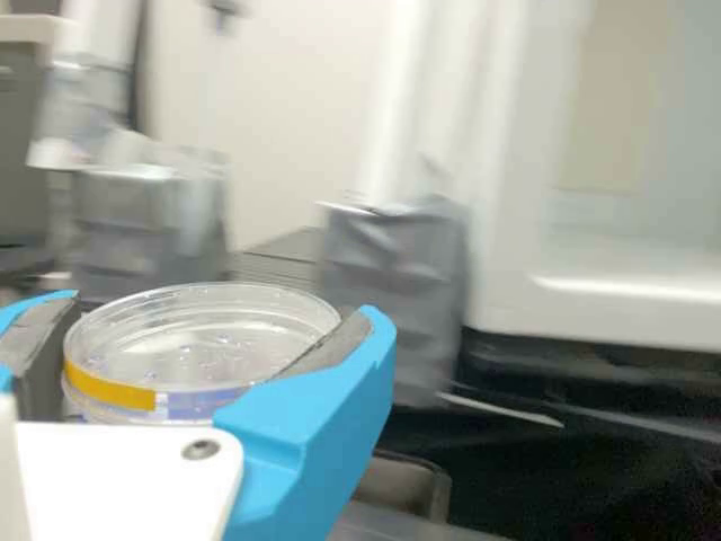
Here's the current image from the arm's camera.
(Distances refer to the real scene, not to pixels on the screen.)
straight-line distance the spot at 540,321 to the spot at 626,62 - 35.3 centimeters
camera-nearest of the spot at 617,369 and the spot at 308,41 - the spot at 617,369
Euclidean the spot at 308,41–the spot at 621,383 - 87.8 centimeters
